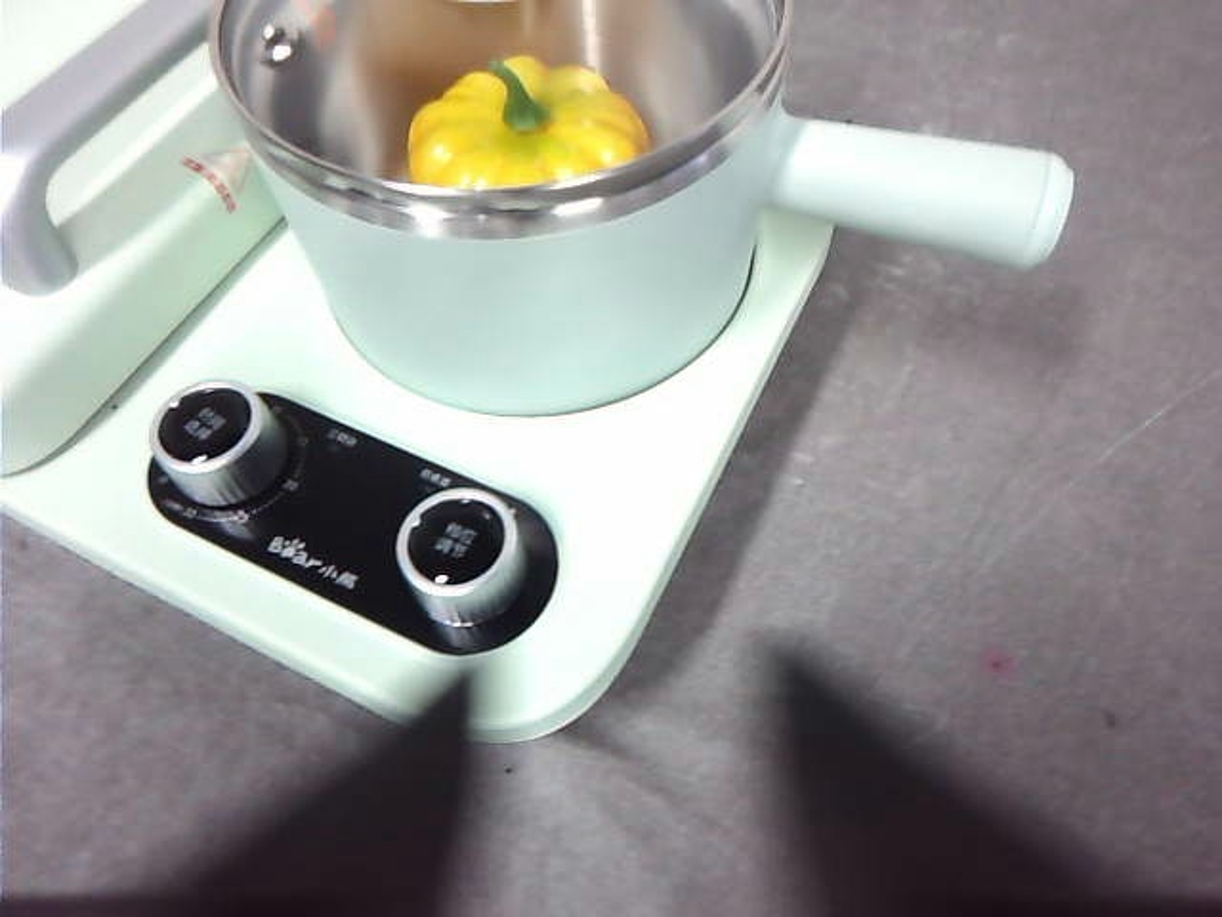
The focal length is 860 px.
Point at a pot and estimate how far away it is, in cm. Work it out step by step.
Position in the image: (558, 297)
Edge pixels: (281, 207), (1068, 207)
Size in the image = 1068 - 281 = 787 px
True size ≈ 21.4 cm
Depth = focal length × true size / size in the image = 860 × 21.4 / 787 = 23.4 cm
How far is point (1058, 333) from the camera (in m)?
0.363
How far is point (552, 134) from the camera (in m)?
0.270
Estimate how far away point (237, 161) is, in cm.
29.6
